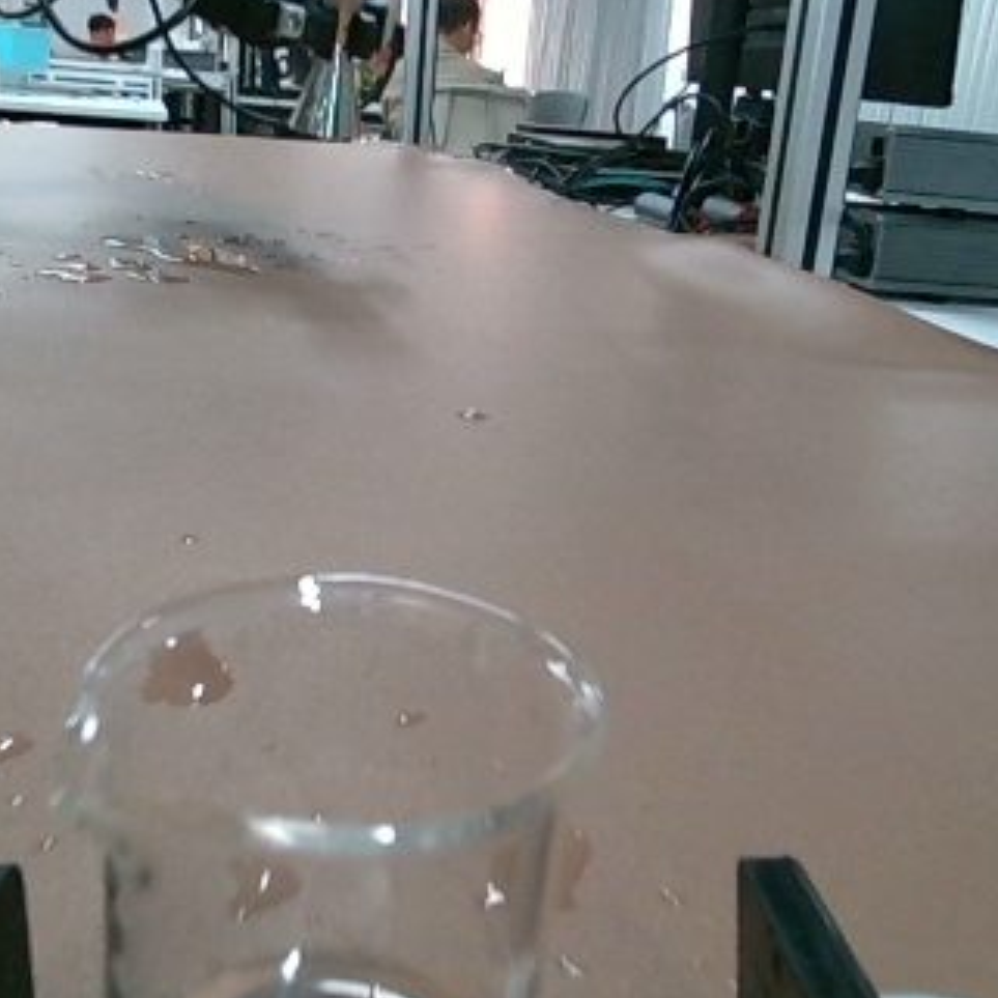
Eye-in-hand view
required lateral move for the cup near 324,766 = left
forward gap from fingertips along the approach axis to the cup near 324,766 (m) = 0.050
